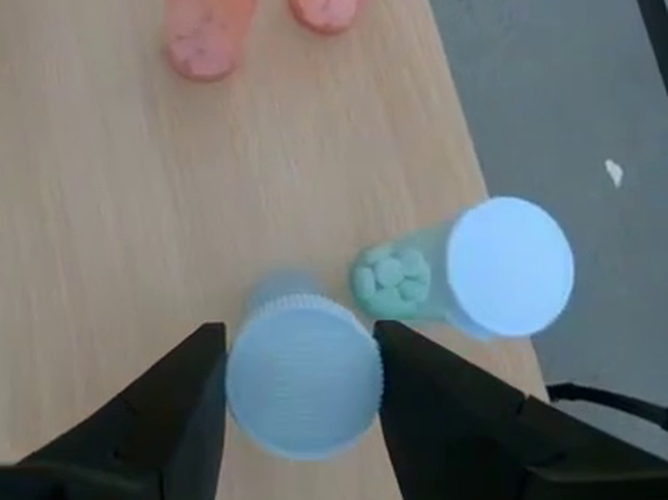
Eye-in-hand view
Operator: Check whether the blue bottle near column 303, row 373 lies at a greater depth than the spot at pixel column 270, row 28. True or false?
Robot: false
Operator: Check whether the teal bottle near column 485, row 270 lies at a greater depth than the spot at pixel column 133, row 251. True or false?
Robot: false
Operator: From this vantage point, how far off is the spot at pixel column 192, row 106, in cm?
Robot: Roughly 16.6 cm.
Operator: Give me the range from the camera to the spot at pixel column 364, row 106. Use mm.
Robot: I'd say 182 mm.
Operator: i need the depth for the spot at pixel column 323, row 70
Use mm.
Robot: Roughly 179 mm from the viewpoint.
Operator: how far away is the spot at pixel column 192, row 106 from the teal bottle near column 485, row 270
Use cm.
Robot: I get 9.6 cm.
